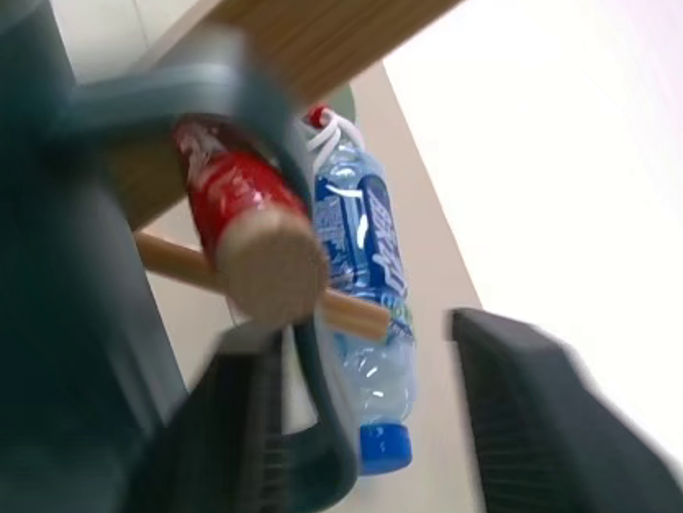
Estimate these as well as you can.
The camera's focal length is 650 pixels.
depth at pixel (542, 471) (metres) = 0.066
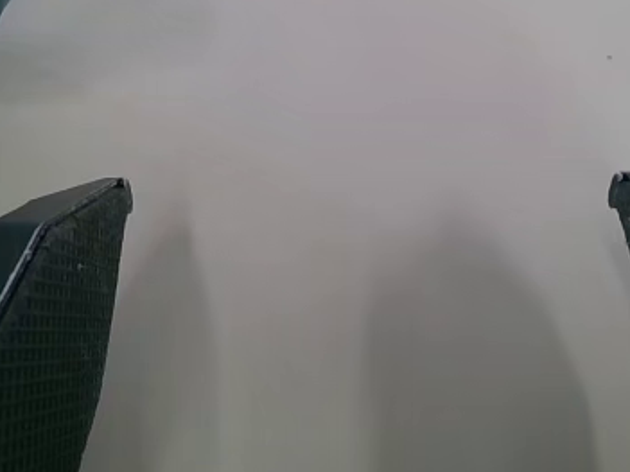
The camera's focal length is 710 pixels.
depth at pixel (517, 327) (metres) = 0.115
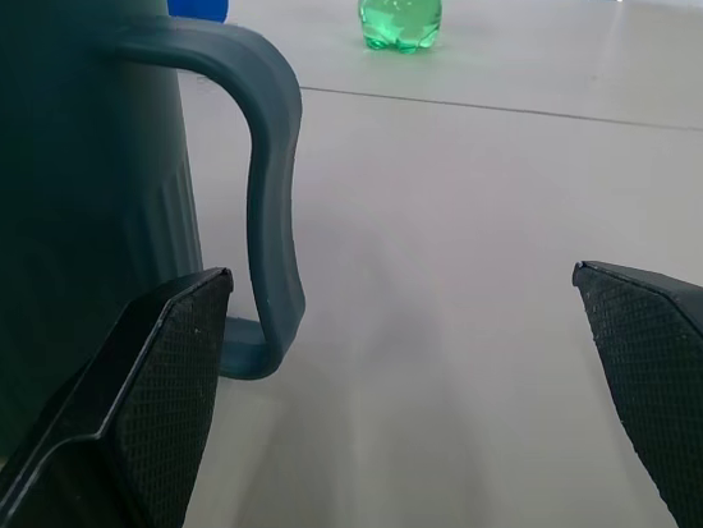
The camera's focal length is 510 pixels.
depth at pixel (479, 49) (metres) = 0.401
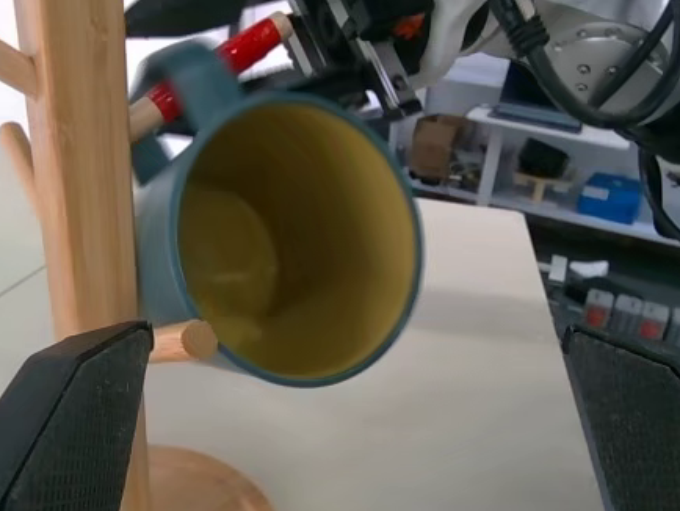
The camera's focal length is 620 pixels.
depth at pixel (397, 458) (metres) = 0.322
